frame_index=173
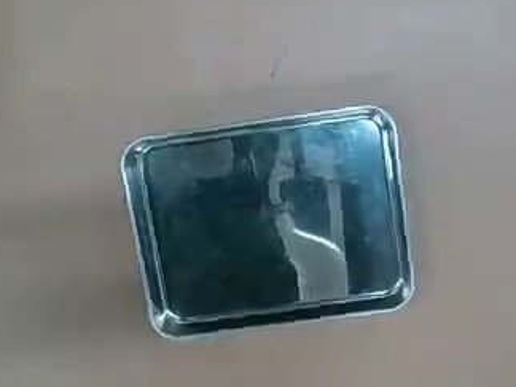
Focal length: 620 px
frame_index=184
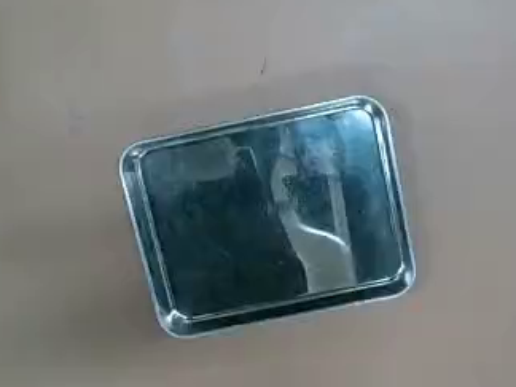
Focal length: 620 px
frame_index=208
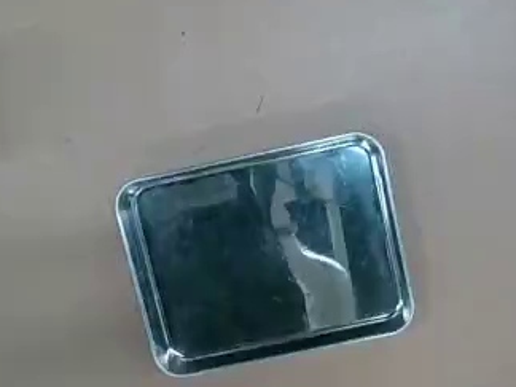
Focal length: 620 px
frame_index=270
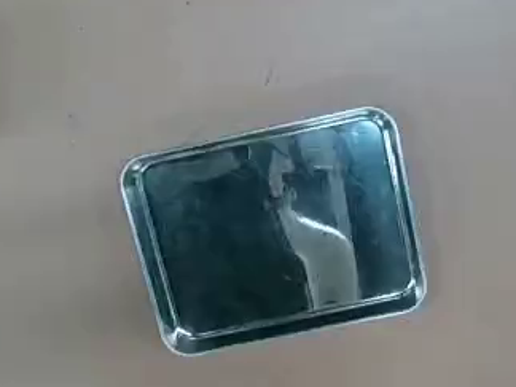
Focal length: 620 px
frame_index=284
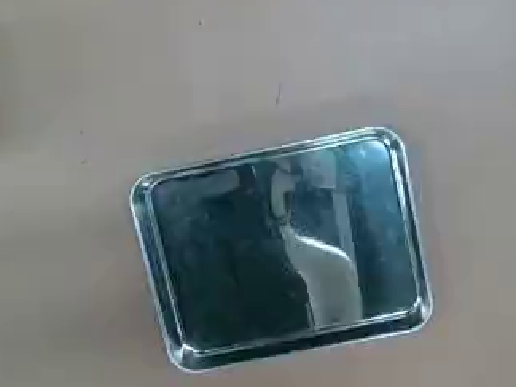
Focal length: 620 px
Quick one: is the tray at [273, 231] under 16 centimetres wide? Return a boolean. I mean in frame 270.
false
